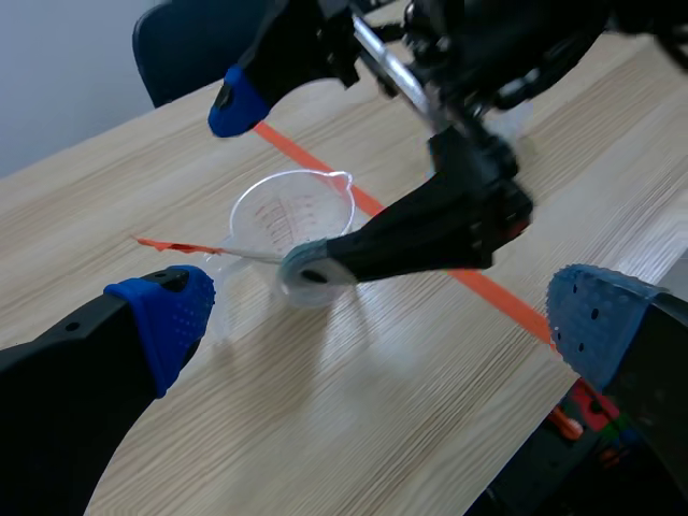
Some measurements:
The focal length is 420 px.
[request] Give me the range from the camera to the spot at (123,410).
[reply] 84 mm
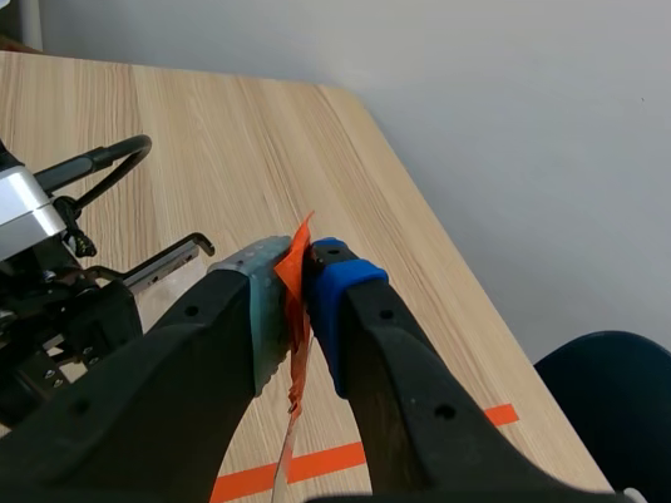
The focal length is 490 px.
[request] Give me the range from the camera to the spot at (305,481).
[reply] 420 mm
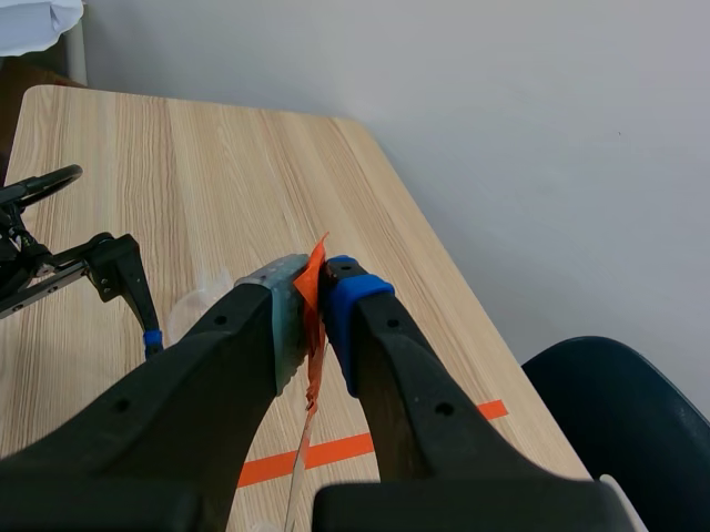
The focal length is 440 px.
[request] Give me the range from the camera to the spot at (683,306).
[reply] 1021 mm
